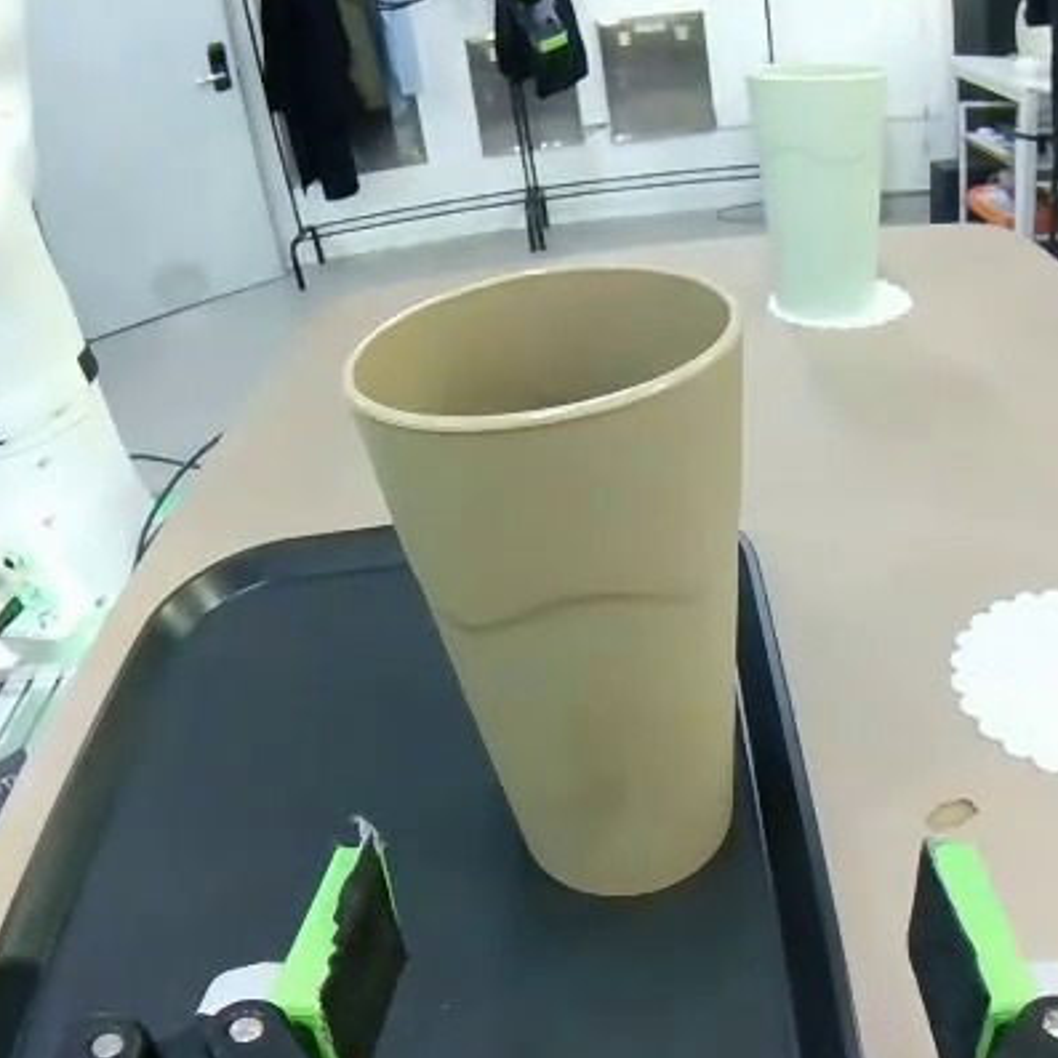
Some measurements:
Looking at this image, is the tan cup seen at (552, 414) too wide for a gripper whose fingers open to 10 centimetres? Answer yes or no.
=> No.
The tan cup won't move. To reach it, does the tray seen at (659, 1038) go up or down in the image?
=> Up.
